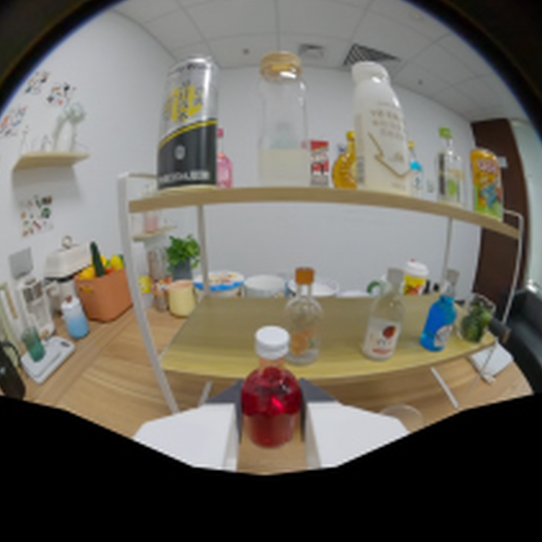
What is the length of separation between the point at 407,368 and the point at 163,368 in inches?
10.28

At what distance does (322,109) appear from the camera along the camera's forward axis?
5.312 feet

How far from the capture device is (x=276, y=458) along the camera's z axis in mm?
228

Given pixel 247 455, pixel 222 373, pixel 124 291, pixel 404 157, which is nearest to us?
pixel 404 157

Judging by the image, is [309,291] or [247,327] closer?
[309,291]

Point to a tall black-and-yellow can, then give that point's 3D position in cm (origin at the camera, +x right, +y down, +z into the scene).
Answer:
(186, 124), at (-6.7, -11.9, 14.3)

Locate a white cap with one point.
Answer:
(271, 342)

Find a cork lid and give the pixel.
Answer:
(281, 62)

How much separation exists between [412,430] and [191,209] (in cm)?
210.9

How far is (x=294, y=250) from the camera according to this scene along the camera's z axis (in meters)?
2.011

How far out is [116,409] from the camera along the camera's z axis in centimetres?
26.7

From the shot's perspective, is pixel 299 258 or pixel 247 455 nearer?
pixel 247 455

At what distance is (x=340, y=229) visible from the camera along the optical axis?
1943 mm

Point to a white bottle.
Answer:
(378, 129)

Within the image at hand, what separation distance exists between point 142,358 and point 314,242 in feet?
5.785

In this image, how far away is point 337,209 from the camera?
1.890m

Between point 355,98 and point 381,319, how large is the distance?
0.216 metres

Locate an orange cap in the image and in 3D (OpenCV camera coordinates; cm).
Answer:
(304, 276), at (3.0, 0.5, 20.0)

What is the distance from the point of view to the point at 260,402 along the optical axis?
0.322ft

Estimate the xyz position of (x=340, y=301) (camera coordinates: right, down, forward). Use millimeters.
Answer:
(116, 51, 362)

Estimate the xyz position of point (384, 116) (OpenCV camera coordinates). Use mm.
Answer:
(97, -131, 136)

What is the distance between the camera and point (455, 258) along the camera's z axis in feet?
6.435
